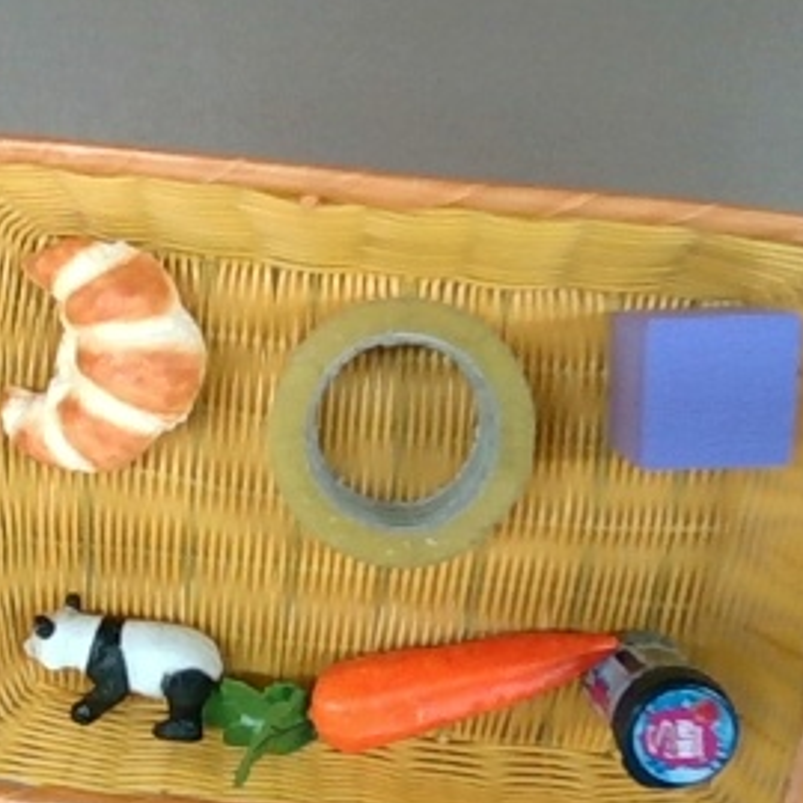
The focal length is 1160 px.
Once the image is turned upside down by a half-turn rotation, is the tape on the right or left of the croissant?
Left.
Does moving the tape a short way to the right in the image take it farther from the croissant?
Yes.
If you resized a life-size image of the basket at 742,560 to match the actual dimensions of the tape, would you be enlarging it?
No.
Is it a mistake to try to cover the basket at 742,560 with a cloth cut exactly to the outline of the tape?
Yes.
